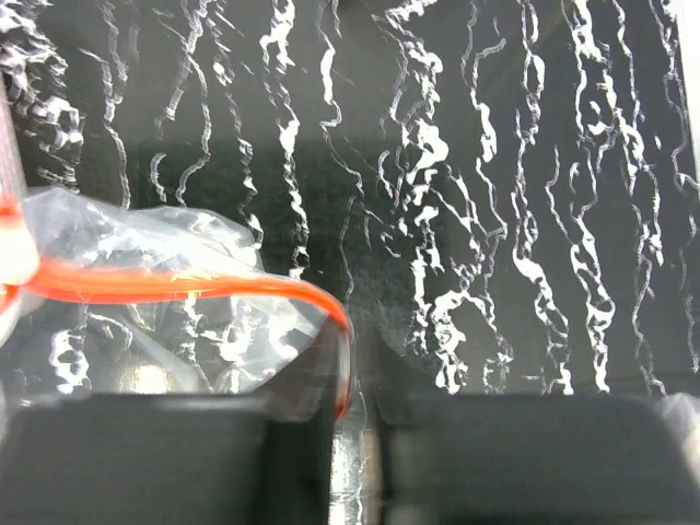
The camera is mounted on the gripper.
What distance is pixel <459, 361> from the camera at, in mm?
About 366 mm from the camera.
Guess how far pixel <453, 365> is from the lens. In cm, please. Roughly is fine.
The camera is 36 cm from pixel <453, 365>.
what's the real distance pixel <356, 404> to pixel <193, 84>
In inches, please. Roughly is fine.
Best guess: 12 in.
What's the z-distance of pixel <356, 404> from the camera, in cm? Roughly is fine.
Roughly 35 cm from the viewpoint.
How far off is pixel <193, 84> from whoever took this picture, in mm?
I'd estimate 363 mm.
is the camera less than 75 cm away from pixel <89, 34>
Yes
